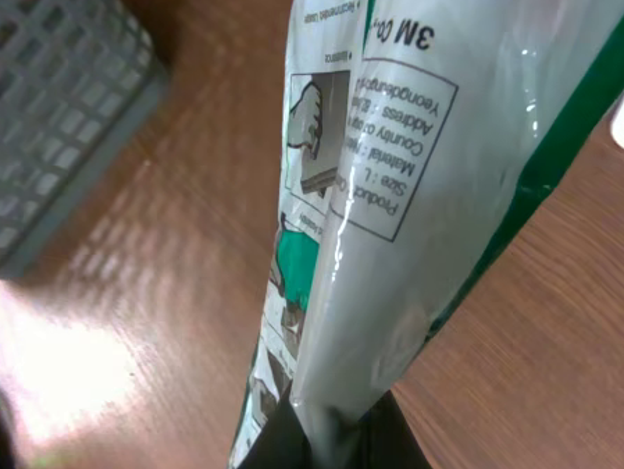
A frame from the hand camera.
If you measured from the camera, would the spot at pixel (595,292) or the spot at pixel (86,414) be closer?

spot at pixel (595,292)

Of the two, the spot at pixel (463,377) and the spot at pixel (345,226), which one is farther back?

spot at pixel (463,377)

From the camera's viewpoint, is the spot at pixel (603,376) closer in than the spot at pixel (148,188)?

yes

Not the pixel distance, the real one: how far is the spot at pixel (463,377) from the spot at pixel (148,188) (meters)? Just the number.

0.375

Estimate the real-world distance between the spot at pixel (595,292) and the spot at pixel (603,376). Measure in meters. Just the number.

0.055

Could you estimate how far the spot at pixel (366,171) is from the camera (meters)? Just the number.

0.064

